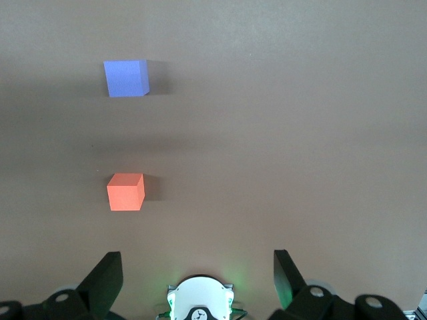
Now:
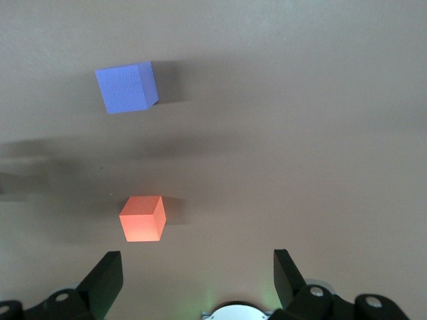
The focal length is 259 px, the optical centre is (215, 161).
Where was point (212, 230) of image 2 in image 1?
[184, 206]
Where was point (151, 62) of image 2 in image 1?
[147, 61]
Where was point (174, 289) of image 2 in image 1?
[145, 262]
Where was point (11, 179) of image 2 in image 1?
[3, 151]
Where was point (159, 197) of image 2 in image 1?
[141, 174]
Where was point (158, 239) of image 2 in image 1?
[139, 209]
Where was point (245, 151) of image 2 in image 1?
[216, 138]
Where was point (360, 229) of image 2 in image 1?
[302, 208]
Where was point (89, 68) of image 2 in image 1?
[93, 60]
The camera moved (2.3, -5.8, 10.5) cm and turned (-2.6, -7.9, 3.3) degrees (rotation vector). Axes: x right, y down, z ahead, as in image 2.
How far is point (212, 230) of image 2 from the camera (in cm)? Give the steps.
In image 1: (184, 206)
Lens distortion: small
Without the rotation = (184, 206) rotated by (2.6, 7.9, -3.3) degrees = (222, 194)
Parallax in y = 194 - 230 = -36 px
Pixels from centre = 194 - 161 = 33 px
Depth = (focal length * move down - pixels from centre * move ahead) / parallax = (259 * (-5.8) - 33 * 10.5) / (-36) = (-1502.2 - 346.5) / (-36) = -1848.7 / (-36) = 51.4 cm
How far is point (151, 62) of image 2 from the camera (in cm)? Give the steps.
In image 1: (147, 61)
Lens distortion: small
Without the rotation = (147, 61) rotated by (2.6, 7.9, -3.3) degrees = (177, 53)
Parallax in x = 177 - 151 = 26 px
Pixels from centre = 177 - 215 = -38 px
Depth = (focal length * move right - pixels from centre * move ahead) / parallax = (259 * 2.3 - (-38) * 10.5) / 26 = (595.7 - (-399)) / 26 = 994.7 / 26 = 38.3 cm
